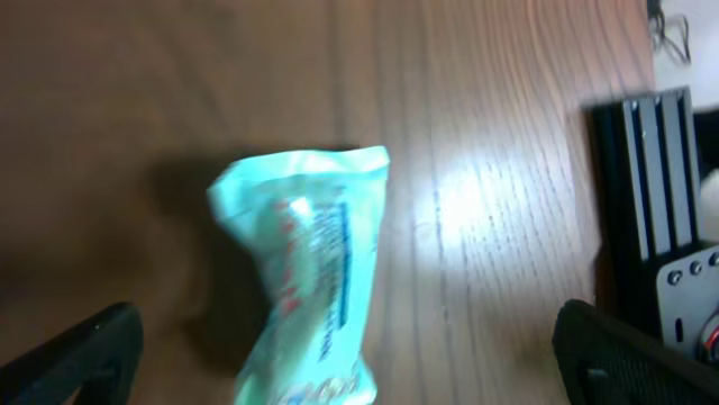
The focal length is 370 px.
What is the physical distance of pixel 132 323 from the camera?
0.089m

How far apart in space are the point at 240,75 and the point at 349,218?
0.288ft

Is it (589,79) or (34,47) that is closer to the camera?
(34,47)

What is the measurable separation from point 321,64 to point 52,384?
15.6cm

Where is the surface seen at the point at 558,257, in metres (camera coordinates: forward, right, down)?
(0.230, 0.129, 0.036)

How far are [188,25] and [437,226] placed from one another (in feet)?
0.515

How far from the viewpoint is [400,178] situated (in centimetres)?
19.5

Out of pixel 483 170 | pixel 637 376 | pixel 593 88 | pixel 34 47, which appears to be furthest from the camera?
pixel 593 88

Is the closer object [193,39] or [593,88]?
[193,39]

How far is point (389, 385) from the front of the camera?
201mm

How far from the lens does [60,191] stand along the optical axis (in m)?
0.151

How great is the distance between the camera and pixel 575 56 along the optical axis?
225mm

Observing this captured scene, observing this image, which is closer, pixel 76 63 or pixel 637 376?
pixel 637 376

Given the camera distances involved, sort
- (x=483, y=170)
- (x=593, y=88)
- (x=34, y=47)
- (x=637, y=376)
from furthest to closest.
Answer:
(x=593, y=88), (x=483, y=170), (x=34, y=47), (x=637, y=376)

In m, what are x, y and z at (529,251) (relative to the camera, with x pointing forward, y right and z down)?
(0.223, 0.107, 0.031)

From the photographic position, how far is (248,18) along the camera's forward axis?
16.7 centimetres

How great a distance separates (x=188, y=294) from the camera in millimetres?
167

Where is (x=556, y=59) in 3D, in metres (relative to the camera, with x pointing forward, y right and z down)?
(0.221, 0.122, -0.087)

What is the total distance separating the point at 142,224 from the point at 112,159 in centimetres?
3.0

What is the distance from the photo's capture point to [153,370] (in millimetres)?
165

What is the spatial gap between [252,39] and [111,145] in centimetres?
7.7

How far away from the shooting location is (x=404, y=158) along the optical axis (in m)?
0.195

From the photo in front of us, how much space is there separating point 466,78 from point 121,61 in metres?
0.169
